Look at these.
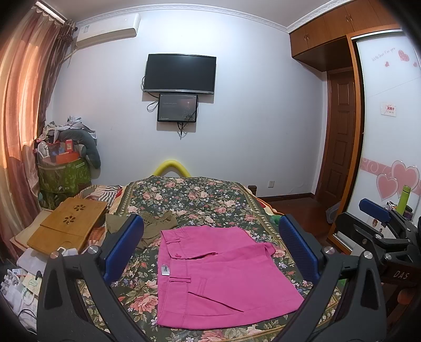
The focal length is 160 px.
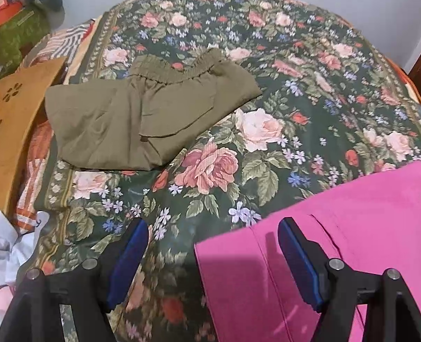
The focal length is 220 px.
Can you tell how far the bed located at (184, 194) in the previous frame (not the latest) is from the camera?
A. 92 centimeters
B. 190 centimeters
A.
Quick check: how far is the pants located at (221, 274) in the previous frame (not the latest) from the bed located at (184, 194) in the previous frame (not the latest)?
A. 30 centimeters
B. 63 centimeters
B.
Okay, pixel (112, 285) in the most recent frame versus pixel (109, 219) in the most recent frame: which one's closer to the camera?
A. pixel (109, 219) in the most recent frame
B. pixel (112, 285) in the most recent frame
B.
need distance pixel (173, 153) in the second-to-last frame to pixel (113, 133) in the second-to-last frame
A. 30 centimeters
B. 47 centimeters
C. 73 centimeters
C.
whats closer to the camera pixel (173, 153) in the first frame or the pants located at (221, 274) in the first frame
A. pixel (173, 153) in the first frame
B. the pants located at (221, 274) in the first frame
B.
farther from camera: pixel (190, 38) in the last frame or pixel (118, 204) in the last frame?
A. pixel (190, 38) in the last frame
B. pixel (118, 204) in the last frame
A.
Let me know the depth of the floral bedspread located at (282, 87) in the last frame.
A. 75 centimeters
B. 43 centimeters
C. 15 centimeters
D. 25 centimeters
D.
